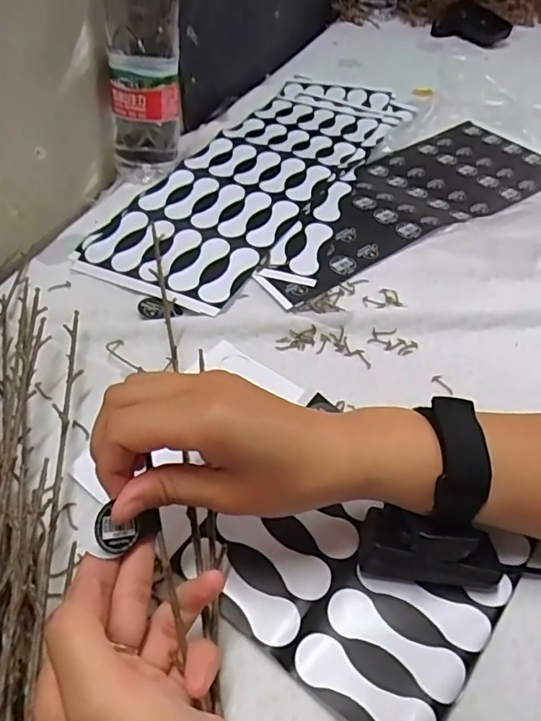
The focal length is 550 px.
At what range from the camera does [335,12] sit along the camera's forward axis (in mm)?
897

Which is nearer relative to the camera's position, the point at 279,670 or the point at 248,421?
the point at 248,421

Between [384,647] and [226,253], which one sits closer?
[384,647]

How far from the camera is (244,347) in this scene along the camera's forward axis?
411 millimetres

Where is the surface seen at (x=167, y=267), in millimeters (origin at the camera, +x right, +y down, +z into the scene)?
(-87, -78, 460)

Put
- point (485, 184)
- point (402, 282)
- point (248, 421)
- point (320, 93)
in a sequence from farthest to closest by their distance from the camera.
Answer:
point (320, 93) > point (485, 184) > point (402, 282) > point (248, 421)

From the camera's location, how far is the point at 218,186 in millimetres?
533

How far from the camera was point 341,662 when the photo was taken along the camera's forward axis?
0.891ft

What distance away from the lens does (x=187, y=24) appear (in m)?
0.59

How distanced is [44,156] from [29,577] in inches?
14.61

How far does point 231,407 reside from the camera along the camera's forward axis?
0.784 feet

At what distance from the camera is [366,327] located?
41.9 cm

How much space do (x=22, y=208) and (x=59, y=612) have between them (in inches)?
15.36

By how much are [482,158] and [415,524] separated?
48.6cm

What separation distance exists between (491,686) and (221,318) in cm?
28.8

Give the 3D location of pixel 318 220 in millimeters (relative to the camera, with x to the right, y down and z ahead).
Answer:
(44, -129, 503)

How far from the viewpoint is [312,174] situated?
553mm

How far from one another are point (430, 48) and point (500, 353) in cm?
64.6

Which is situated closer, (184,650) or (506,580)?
(184,650)

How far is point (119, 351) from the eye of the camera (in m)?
0.41

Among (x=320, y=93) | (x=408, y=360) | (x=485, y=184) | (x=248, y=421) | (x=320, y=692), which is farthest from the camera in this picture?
(x=320, y=93)

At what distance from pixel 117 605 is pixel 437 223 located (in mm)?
421

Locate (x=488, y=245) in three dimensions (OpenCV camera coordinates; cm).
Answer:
(19.4, -10.2, 48.4)
